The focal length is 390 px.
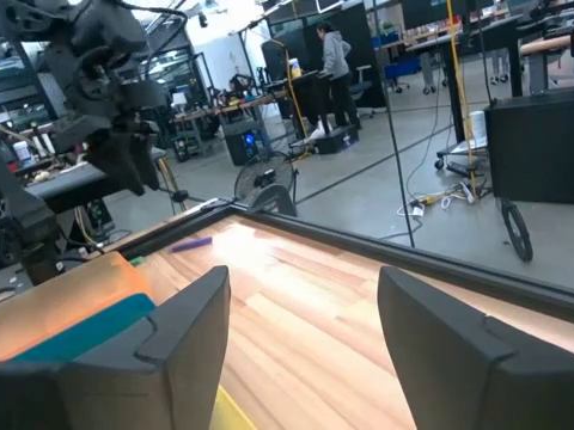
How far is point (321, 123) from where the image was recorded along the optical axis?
461.8 centimetres

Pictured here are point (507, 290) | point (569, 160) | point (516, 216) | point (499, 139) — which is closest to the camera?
point (507, 290)

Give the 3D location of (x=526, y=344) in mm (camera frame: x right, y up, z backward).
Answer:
(40, -22, -65)

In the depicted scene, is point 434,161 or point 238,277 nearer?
point 238,277

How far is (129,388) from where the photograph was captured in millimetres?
45

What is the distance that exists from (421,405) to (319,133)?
4.705 metres

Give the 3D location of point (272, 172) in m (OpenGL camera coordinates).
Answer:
(-0.121, 0.330, -3.014)

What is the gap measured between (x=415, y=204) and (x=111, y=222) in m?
2.318

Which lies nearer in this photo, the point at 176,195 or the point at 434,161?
the point at 176,195

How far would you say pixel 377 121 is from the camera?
17.182ft

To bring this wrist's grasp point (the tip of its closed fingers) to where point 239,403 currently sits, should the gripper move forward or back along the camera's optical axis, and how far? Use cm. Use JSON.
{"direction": "forward", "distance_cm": 22.1}

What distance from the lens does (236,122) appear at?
4809 mm

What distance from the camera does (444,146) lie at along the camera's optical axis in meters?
3.416

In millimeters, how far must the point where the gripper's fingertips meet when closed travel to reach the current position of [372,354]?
266

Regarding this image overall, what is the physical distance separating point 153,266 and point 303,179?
3268 millimetres

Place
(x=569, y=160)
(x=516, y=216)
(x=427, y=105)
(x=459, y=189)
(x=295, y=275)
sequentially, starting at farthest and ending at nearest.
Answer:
(x=427, y=105) > (x=459, y=189) > (x=569, y=160) > (x=516, y=216) > (x=295, y=275)

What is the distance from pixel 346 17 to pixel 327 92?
79.7 cm

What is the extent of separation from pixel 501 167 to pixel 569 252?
26.44 inches

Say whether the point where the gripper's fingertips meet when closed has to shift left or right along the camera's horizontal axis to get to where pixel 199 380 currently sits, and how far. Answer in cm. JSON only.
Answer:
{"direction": "left", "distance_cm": 2.3}

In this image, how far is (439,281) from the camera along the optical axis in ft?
1.381

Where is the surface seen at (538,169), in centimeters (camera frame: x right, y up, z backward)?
(128.8, 23.6, -202.6)

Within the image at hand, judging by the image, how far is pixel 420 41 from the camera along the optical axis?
12.637 feet

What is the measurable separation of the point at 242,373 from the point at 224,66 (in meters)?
5.137

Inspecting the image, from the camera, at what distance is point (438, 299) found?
0.277ft

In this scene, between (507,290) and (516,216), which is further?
(516,216)

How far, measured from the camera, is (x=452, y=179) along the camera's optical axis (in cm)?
272.0

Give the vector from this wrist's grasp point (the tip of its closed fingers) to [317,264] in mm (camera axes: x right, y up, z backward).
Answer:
(34, -47, -413)
